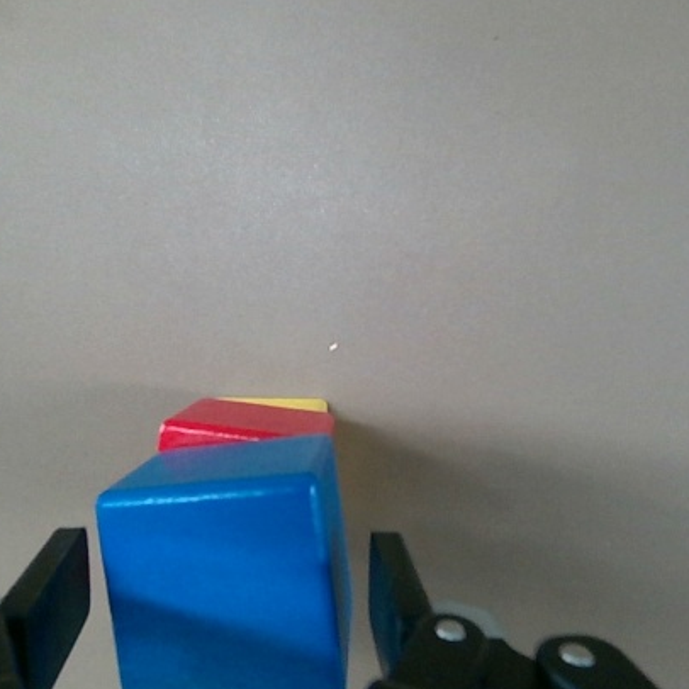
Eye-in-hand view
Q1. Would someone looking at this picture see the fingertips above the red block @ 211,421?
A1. No

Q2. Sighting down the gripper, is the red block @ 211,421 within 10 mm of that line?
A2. No

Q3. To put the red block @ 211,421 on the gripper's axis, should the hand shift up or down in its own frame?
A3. Up

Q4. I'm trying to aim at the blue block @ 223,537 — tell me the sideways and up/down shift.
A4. Left by 1 mm and up by 16 mm

